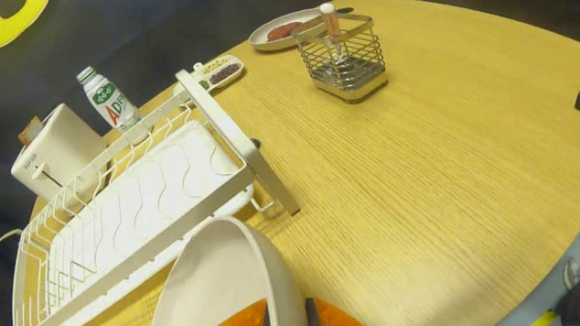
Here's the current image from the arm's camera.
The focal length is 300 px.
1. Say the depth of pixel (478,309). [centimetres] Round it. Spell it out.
Thirteen centimetres.
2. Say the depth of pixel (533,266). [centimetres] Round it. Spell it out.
Thirteen centimetres.
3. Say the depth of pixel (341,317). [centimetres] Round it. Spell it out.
Eleven centimetres.
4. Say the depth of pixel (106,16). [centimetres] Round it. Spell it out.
Sixty-two centimetres.
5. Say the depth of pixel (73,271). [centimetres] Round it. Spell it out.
Thirty-one centimetres.
